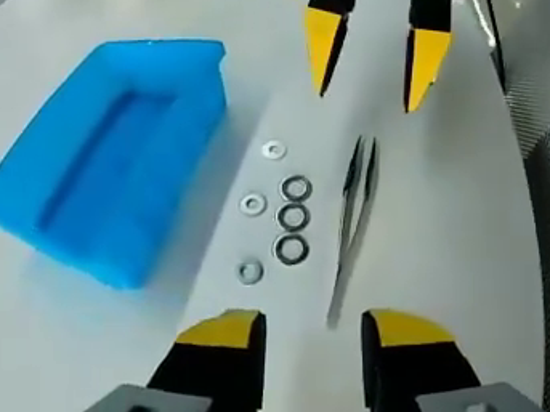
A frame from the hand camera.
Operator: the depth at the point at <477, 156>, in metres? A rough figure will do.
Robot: ~0.20 m
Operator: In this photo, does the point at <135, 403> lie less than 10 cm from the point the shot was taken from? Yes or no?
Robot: Yes
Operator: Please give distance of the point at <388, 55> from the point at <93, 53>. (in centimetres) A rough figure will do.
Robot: ~26 cm
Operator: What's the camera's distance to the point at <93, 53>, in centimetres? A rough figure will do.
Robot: ~22 cm
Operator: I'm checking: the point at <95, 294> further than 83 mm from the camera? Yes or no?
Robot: Yes
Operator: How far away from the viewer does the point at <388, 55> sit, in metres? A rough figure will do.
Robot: ~0.27 m
